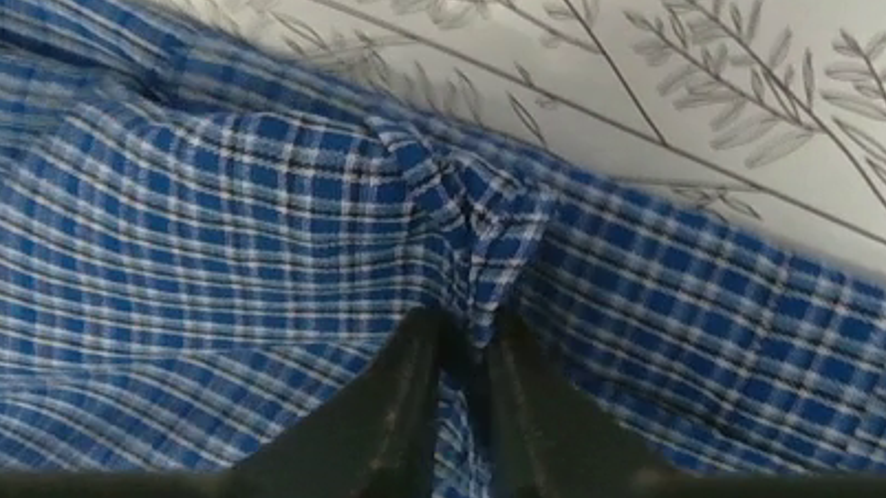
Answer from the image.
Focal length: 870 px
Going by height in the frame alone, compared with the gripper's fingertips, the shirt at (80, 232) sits higher.
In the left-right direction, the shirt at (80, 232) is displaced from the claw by 6.8 centimeters to the left.
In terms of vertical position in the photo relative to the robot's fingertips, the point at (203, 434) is further down.
